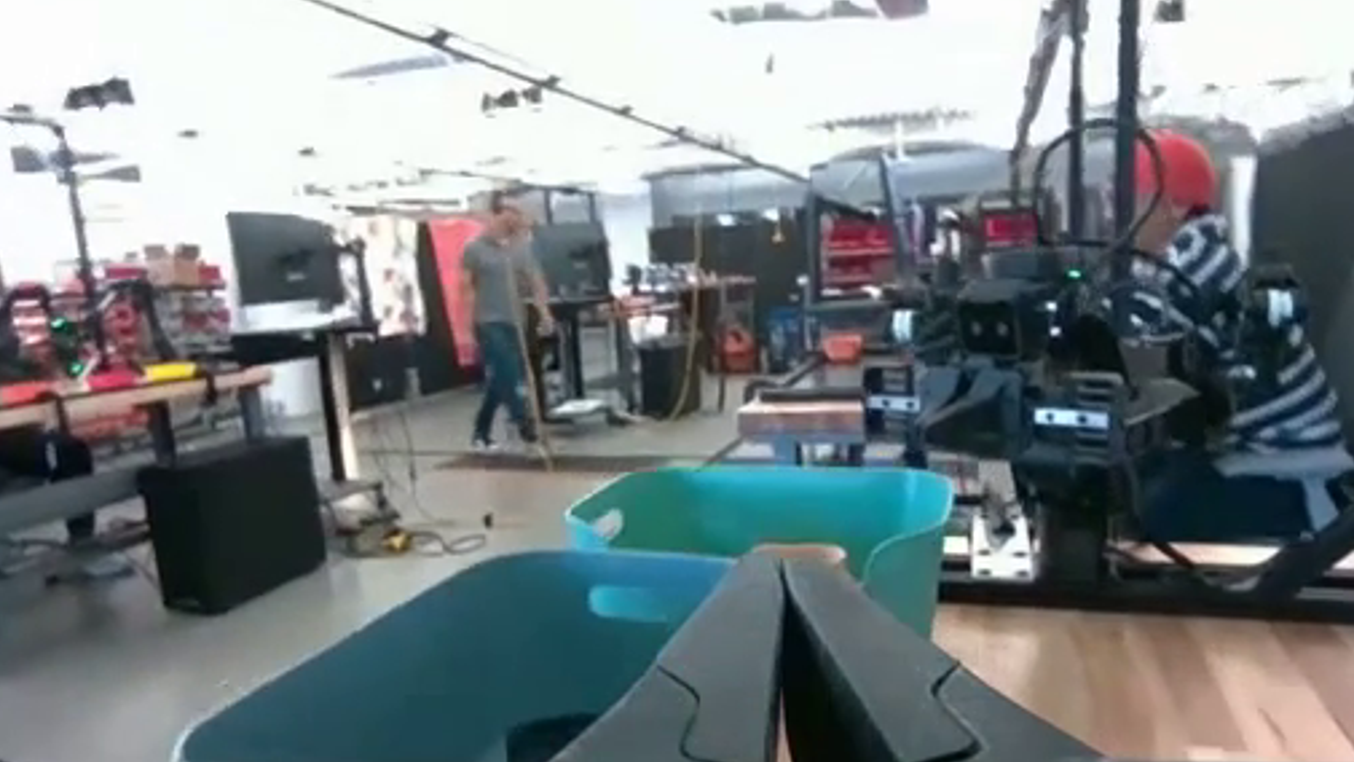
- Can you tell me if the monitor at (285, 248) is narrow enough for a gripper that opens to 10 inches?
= Nope.
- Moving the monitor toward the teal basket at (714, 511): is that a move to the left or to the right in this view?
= right
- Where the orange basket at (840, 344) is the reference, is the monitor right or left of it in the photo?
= left
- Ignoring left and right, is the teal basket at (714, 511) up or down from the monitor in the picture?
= down
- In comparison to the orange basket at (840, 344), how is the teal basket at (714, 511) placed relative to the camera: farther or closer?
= closer
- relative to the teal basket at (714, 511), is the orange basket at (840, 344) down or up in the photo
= up
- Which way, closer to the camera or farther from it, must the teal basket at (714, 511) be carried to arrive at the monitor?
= farther
